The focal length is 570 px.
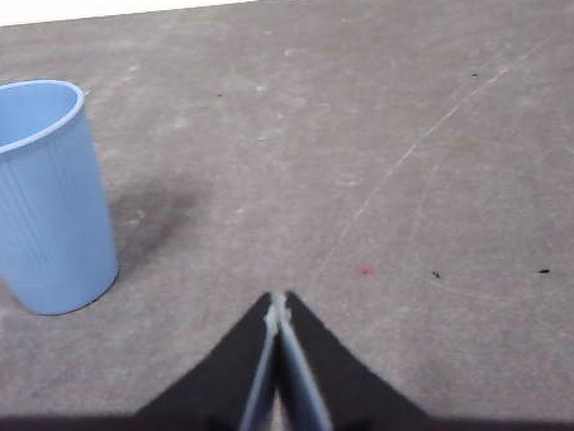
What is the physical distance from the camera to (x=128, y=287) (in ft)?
1.060

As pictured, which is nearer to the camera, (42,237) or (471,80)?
(42,237)

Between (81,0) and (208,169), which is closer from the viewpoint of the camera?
(208,169)

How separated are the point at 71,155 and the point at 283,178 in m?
0.159

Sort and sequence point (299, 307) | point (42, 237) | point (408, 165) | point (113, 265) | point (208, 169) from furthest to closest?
point (208, 169)
point (408, 165)
point (113, 265)
point (42, 237)
point (299, 307)

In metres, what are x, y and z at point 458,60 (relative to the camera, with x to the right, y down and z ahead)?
(0.152, -0.138, 0.508)

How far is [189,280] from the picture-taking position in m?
0.321

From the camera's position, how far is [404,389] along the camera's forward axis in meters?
0.250

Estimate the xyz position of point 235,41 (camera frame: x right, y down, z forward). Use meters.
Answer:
(-0.057, -0.191, 0.620)

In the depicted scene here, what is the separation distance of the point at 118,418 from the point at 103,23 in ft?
2.501

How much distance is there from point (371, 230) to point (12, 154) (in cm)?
19.5

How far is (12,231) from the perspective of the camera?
273 millimetres

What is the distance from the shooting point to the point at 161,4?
2.425 ft

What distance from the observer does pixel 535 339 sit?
0.861 ft

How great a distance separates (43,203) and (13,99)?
7.9 cm

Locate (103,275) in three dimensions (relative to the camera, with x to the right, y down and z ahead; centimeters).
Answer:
(-10.2, 3.3, 31.8)

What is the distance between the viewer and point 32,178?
0.259m

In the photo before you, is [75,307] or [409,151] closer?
[75,307]

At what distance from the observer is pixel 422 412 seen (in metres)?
0.083

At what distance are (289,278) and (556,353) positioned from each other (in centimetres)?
13.3

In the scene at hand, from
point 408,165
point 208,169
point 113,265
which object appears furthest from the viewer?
point 208,169

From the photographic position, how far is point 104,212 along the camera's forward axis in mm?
308
